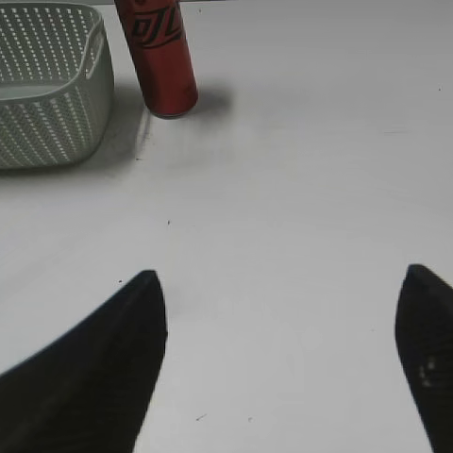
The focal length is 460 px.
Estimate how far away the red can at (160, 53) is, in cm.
47.6
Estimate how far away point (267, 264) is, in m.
0.389
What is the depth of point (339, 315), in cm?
35.6
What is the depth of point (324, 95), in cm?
53.7
